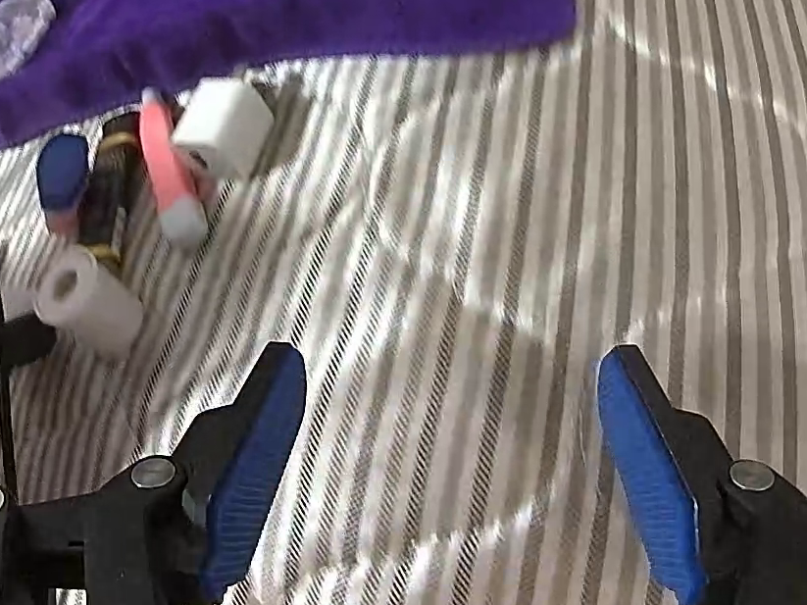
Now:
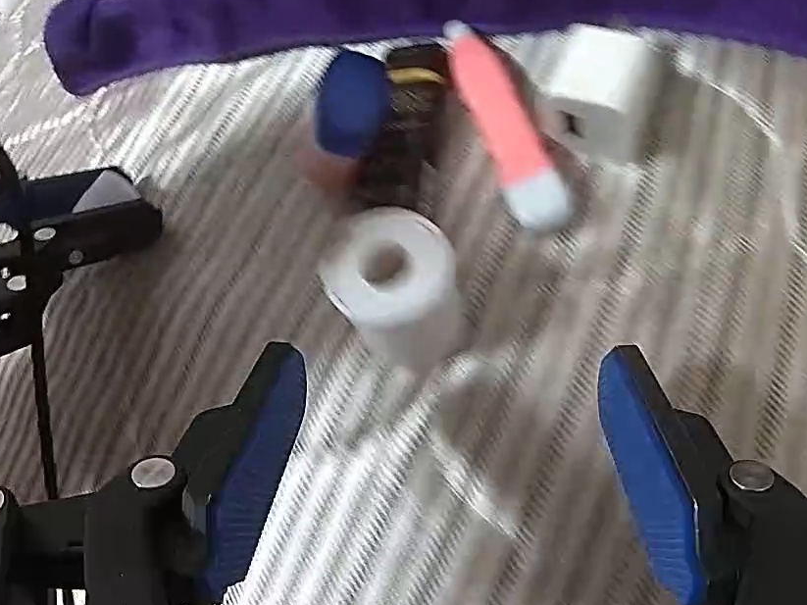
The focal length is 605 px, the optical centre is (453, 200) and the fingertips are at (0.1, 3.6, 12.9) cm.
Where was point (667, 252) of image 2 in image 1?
[268, 248]
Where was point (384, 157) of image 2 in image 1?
[92, 207]
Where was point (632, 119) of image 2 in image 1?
[239, 147]
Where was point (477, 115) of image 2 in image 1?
[147, 164]
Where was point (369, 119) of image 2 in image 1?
[70, 182]
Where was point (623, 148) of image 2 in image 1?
[243, 169]
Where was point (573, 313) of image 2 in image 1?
[203, 308]
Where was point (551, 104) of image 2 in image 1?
[181, 148]
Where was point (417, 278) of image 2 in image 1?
[77, 291]
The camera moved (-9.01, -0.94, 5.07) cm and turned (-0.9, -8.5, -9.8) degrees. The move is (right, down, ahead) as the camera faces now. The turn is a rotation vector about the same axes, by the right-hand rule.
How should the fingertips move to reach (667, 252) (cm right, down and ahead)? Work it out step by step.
Match in image 1: (268, 248)
Lens distortion: small
Corrected for the turn = (268, 248) rotated by (0.9, 8.5, 9.8) degrees = (358, 213)
Parallax in x = 358 - 667 = -309 px
Pixels from centre = 358 - 453 = -95 px
Depth = (focal length × move right - pixels from centre × move ahead) / parallax = (605 × (-9.01) - (-95) × 5.07) / (-309) = (-5451.05 - (-481.65)) / (-309) = -4969.4 / (-309) = 16.1 cm
Right of the camera ≈ 6.0 cm
Down from the camera ≈ 1.5 cm
Offset = (right, down, depth) - fingertips = (6.0, 1.5, 16.1) - (0.1, 3.6, 12.9) = (5.9, -2.1, 3.2) cm
If I closed now, would that point be between the fingertips? no
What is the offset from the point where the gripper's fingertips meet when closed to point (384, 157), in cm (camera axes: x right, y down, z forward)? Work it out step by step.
Match in image 1: (92, 207)
Lens distortion: too large to triangulate
Depth by eye ≈ 18.1 cm
Right of the camera = (x - centre x) × depth / focal length = (384 - 453) × 18.1 / 605 = -2.1 cm
Down from the camera = (y - centre y) × depth / focal length = (157 - 200) × 18.1 / 605 = -1.3 cm
Offset = (right, down, depth) - fingertips = (-2.1, -1.3, 18.1) - (0.1, 3.6, 12.9) = (-2.2, -4.9, 5.2) cm
If I closed now, would that point be between the fingertips? no
